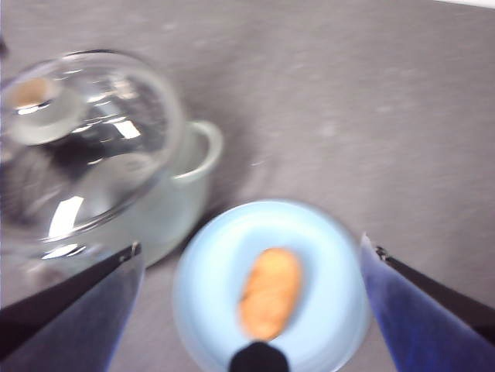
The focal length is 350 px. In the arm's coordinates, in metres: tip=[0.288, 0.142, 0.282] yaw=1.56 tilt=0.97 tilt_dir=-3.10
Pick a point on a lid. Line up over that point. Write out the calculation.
Lid: at (60, 170)
Spot straight below the gripper: (271, 357)
Offset right in the image ≈ -0.259 m
Offset up in the image ≈ 0.208 m
Image right, in the arm's axes = (cos(yaw), sin(yaw)) = (cos(1.56), sin(1.56)) = (0.011, 1.000)
Image up, in the arm's axes = (-sin(yaw), cos(yaw)) = (-1.000, 0.011)
Move = offset right × image right + offset up × image up = -0.259 × (0.011, 1.000) + 0.208 × (-1.000, 0.011) = (-0.211, -0.257) m
Target = tip + move = (0.288, 0.142) + (-0.211, -0.257) = (0.077, -0.115) m
Distance to move = √((-0.211)² + (-0.257)²) = 0.333 m
Lined up before moving (within 0.02 m)? 0.333 ≥ 0.02, so no
